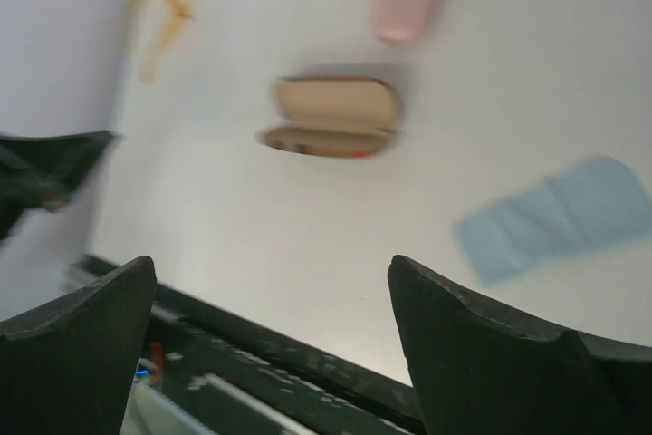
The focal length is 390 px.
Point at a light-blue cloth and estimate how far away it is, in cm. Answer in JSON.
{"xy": [585, 212], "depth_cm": 30.8}
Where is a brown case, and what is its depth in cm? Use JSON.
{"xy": [340, 111], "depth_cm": 43.7}
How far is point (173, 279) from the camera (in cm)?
60.7
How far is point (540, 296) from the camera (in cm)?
32.0
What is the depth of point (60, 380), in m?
0.08
